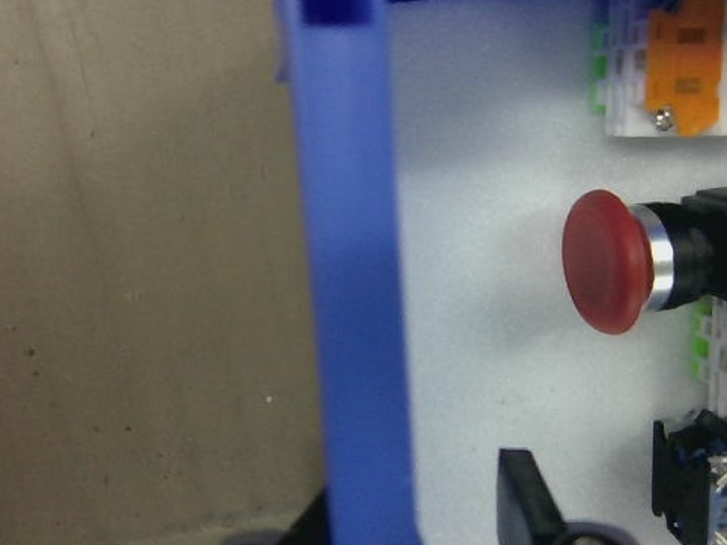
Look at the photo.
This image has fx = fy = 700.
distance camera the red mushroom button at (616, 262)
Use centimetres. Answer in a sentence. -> Relative to the camera, the red mushroom button at (616, 262) sits at a depth of 20.4 centimetres.
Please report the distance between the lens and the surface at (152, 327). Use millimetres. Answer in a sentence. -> Seen from the camera, the surface at (152, 327) lies at a depth of 238 millimetres.
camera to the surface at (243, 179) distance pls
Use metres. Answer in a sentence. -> Looking through the camera, the surface at (243, 179) is about 0.229 metres away.
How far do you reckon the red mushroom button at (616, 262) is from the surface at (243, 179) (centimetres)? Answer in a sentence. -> Going straight from the red mushroom button at (616, 262) to the surface at (243, 179) covers 12.0 centimetres.
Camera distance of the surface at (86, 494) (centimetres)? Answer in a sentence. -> Relative to the camera, the surface at (86, 494) sits at a depth of 24.9 centimetres.
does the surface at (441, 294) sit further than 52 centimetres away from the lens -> No.
